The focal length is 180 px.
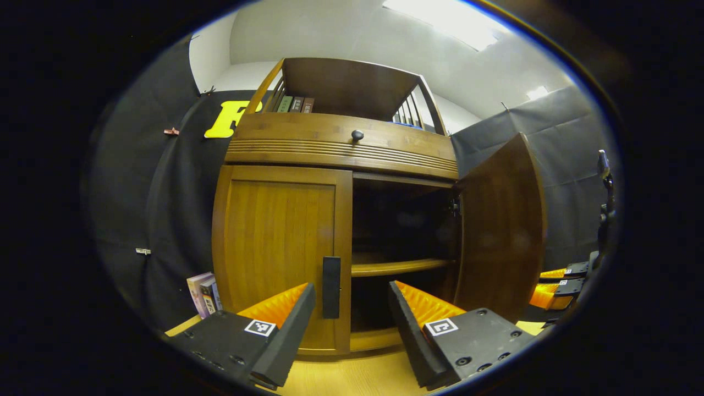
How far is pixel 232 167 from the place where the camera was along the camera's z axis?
294 mm

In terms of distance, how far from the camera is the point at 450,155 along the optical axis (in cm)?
40.4

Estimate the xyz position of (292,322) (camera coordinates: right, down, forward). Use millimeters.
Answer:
(-37, 87, 81)

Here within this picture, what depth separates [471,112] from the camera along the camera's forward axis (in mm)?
1783

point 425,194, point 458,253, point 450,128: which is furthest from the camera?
point 450,128

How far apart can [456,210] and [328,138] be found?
0.362 metres

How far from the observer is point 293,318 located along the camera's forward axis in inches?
3.33

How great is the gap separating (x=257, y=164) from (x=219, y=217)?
0.474ft

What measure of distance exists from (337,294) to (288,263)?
111mm

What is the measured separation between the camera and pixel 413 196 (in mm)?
578

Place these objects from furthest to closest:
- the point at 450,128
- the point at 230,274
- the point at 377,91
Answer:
the point at 450,128, the point at 377,91, the point at 230,274

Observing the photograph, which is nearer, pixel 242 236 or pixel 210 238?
pixel 242 236

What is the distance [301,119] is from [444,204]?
1.449ft

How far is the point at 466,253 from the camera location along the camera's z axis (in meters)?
0.327

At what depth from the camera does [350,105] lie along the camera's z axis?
773 millimetres

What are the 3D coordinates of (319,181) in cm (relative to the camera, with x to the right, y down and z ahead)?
(-6.0, -4.1, 32.8)

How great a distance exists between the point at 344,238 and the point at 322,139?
0.771ft

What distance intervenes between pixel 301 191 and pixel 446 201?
365 millimetres

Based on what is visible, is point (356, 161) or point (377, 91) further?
point (377, 91)

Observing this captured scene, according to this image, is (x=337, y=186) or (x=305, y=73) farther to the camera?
(x=305, y=73)

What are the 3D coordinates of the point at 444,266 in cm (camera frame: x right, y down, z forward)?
(22.8, 18.3, 35.8)

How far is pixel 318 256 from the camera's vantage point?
30.7 cm

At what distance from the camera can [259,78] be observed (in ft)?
2.785
